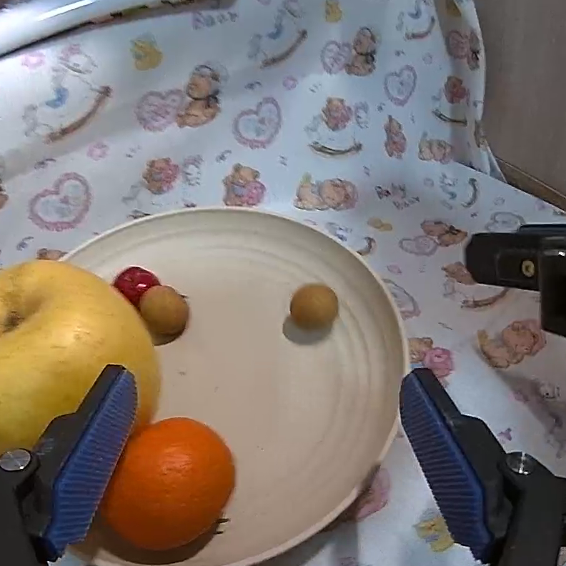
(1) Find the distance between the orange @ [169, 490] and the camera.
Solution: Approx. 4.6 inches.
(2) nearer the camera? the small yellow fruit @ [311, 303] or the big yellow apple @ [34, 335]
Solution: The big yellow apple.
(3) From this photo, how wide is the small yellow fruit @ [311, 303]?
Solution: Approx. 0.9 inches.
